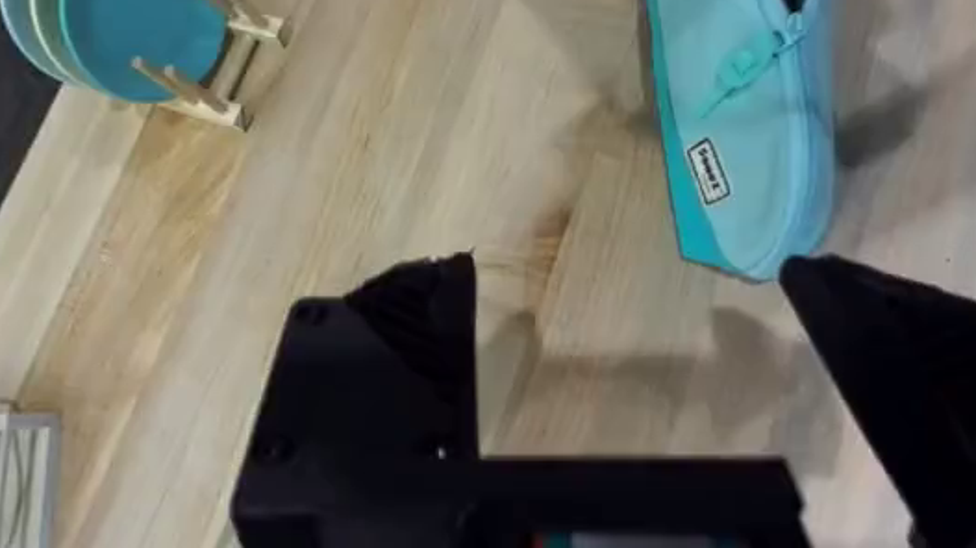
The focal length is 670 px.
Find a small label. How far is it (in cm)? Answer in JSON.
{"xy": [702, 156], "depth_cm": 35.3}
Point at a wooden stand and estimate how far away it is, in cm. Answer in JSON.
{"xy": [200, 102], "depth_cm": 45.1}
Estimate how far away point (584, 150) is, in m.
0.415
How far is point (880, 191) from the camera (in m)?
0.373
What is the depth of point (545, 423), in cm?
38.0
